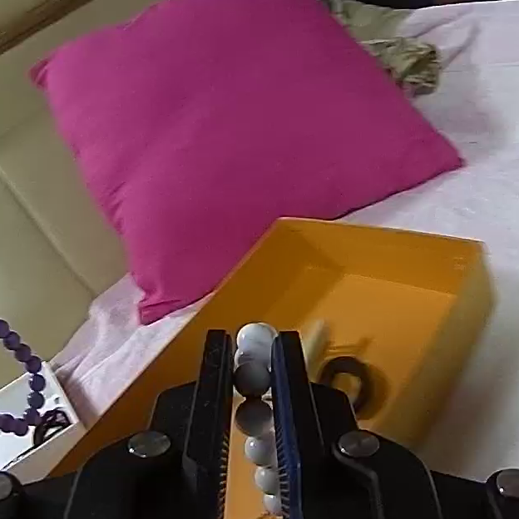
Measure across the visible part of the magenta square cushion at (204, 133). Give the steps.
Real size ≈ 35.8 cm
Edge pixels: (91, 192), (366, 52)
Size in the image = √((366 − 91)² + (192 − 52)²) = 309 px
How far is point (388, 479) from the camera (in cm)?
7.0
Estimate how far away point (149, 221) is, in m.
0.514
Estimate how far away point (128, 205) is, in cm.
52.6
